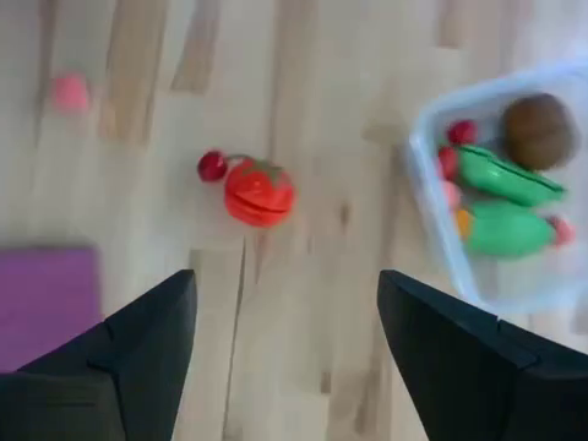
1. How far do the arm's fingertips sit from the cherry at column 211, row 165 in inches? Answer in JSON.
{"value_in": 9}
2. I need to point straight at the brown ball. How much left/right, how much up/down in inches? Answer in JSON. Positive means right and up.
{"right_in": 9, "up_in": 1}
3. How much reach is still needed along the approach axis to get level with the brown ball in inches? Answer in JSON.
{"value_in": 10}
